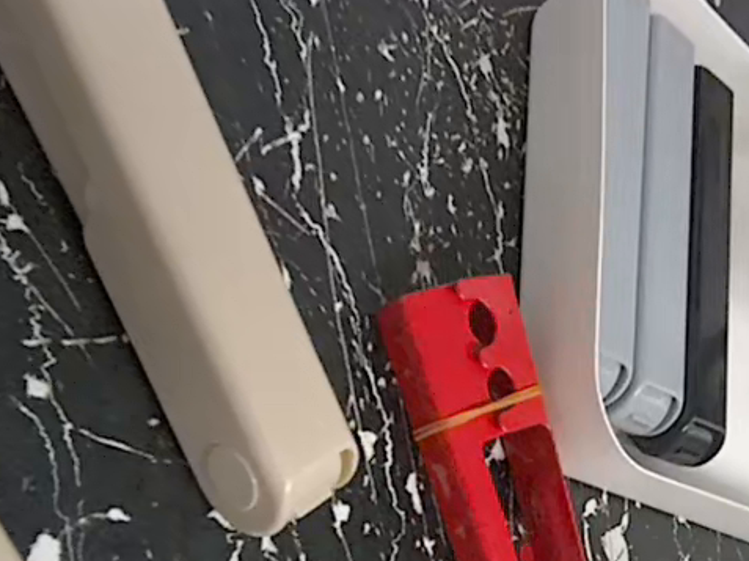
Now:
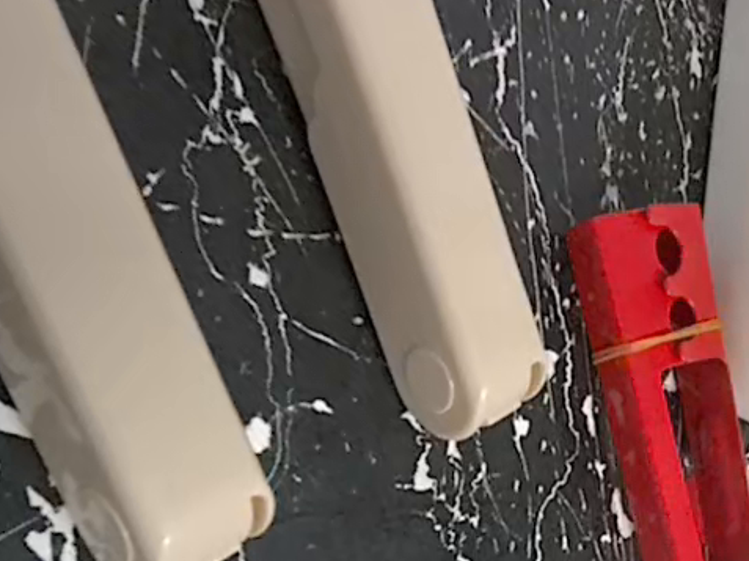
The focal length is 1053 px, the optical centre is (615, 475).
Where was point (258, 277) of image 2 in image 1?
[37, 388]
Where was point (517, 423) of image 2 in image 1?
[336, 509]
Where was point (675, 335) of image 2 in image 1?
[495, 405]
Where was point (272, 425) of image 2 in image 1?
[62, 540]
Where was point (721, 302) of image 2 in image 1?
[540, 368]
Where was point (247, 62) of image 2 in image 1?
[12, 167]
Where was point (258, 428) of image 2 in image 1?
[46, 545]
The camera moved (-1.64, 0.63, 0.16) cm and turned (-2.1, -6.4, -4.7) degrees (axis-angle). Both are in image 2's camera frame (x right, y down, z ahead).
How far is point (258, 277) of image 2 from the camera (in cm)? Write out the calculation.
Same point in image 1: (37, 388)
Lens distortion: small, but non-square pixels can throw off triangulation
Estimated depth ≈ 23.7 cm
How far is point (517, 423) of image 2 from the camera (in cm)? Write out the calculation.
Same point in image 1: (336, 509)
Lens distortion: small
Corrected for the turn = (336, 509) rotated by (2.1, 6.4, 4.7) degrees = (458, 452)
Shift in x = 458 - 517 = -59 px
Pixels from centre = 458 - 615 = -157 px
Depth = (focal length · move right - pixels from centre · move ahead) / shift = (1053 · (-1.64) - (-157) · 0.16) / (-59) = (-1726.92 - (-25.12)) / (-59) = -1701.8 / (-59) = 28.8 cm
